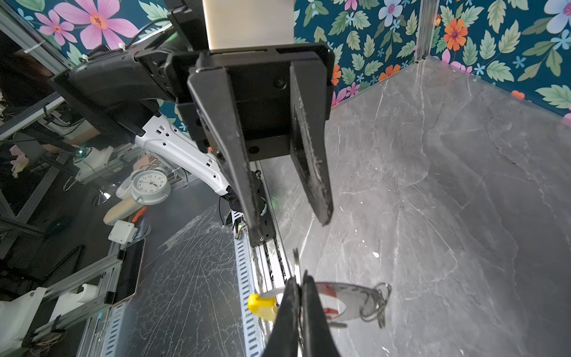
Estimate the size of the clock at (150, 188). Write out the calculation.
Actual size: about 12.0 cm
Edges: (146, 170), (154, 204)
Size in the image = sqrt((154 - 146)^2 + (204 - 170)^2) = 35 px
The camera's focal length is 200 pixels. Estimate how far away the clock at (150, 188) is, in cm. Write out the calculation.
Distance from the camera = focal length * actual size / size in the image = 200 * 12.0 / 35 = 68.6 cm
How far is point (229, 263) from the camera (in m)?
0.516
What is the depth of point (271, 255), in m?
0.498
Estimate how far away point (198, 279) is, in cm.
51.9
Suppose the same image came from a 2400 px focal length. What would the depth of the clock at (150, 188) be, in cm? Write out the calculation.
Distance from the camera = focal length * actual size / size in the image = 2400 * 12.0 / 35 = 822.9 cm
